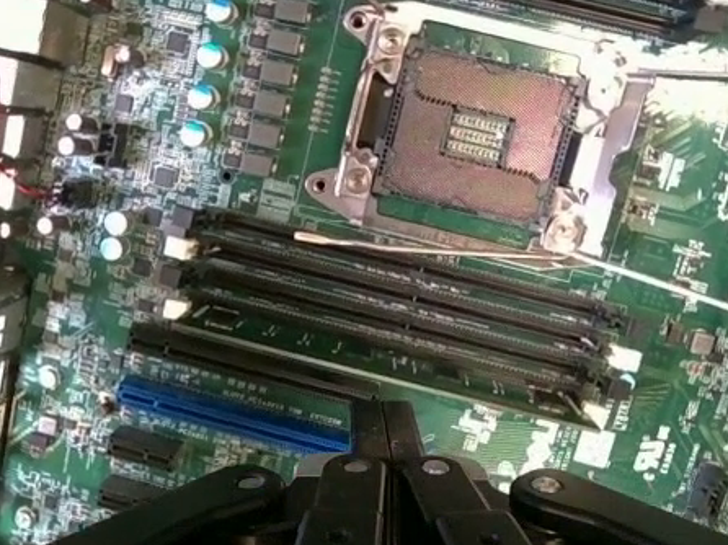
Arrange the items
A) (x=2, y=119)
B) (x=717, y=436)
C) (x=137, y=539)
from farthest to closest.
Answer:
(x=717, y=436) > (x=2, y=119) > (x=137, y=539)

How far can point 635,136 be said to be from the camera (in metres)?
0.204

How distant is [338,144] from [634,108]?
3.67 inches

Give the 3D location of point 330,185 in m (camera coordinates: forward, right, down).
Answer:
(0.216, -0.011, -0.030)

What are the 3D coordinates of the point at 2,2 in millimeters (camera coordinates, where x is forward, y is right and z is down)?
(183, -109, -81)

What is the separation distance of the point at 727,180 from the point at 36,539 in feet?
0.928

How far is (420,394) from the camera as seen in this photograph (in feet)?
0.754

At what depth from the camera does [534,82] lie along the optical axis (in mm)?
208

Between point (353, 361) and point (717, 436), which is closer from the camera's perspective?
point (353, 361)

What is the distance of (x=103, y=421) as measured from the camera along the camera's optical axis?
0.782ft

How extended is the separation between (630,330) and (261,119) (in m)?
0.137

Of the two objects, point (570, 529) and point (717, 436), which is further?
point (717, 436)

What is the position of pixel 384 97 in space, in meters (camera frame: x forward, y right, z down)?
(0.211, 0.007, -0.058)

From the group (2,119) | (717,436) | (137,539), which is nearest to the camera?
(137,539)

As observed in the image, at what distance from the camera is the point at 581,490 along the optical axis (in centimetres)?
10.7

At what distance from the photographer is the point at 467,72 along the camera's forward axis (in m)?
0.208

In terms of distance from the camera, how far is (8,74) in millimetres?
188

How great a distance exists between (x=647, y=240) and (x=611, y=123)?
0.043 meters

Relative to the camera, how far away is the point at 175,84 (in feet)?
0.703

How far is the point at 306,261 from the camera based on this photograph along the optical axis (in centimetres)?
22.2

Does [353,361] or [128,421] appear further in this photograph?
[128,421]

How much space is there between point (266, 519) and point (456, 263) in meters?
0.134
